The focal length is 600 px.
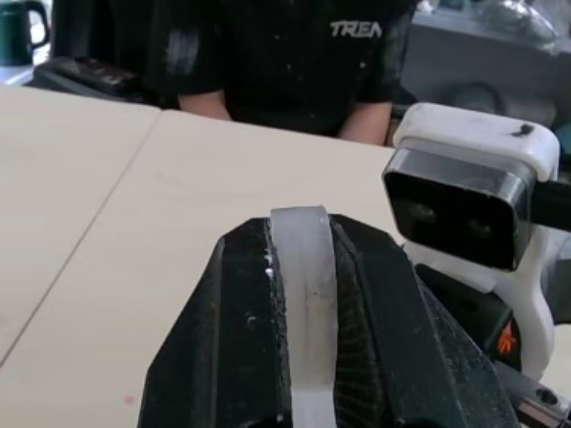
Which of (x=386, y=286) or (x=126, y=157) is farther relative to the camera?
(x=126, y=157)

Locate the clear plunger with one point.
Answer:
(302, 325)

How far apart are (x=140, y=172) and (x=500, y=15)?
118.9cm

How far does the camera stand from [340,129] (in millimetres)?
1050

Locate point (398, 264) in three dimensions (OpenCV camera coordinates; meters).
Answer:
(0.015, 0.007, 0.081)

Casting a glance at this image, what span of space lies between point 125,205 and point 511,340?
35.4 centimetres

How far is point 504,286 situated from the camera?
0.208 meters

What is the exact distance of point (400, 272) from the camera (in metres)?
0.079

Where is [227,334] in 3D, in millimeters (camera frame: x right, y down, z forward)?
(-7, 13, 67)

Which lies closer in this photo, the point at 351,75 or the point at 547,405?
the point at 547,405

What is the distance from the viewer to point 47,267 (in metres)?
0.410

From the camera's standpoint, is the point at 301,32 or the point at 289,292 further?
the point at 301,32

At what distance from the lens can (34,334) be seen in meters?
0.358

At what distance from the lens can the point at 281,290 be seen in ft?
0.270

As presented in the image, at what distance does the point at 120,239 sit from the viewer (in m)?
0.450

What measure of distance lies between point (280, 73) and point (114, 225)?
54.7 centimetres

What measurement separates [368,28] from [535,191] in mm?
826

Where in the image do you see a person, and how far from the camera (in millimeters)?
(284, 6), 895 millimeters

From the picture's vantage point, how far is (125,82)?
0.962 meters
